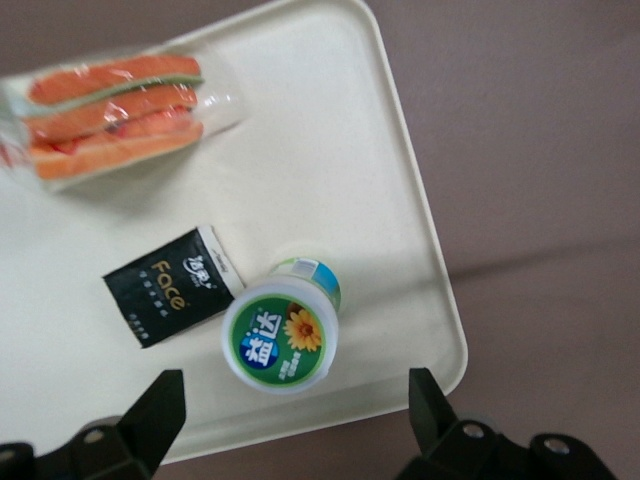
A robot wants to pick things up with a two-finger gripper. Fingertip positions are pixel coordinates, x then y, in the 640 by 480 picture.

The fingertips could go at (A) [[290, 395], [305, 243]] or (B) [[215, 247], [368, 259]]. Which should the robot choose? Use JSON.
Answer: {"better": "A", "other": "slips"}

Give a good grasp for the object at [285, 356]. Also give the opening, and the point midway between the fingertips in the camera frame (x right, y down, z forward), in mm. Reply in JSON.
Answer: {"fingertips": [[224, 286], [353, 354]], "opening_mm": 77, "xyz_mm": [-19, 42, 203]}

